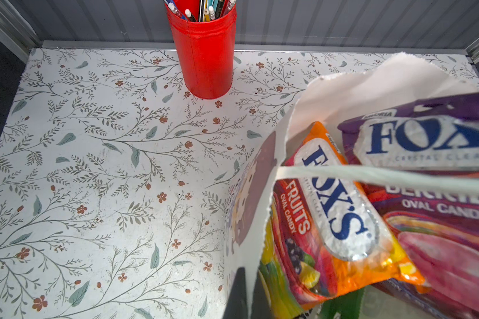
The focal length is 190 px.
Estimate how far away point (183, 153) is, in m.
0.37
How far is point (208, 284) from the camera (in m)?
0.30
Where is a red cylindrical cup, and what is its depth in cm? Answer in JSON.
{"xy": [204, 41], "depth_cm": 30.4}
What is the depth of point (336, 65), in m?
0.49
